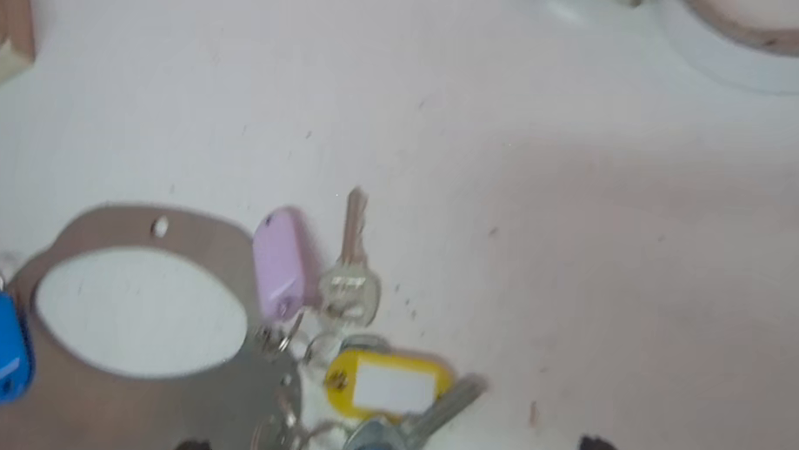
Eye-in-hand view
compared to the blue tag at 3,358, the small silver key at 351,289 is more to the right in this shot.
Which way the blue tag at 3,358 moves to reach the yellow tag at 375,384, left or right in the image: right.
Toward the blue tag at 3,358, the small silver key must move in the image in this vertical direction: down.
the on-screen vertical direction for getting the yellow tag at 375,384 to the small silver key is up
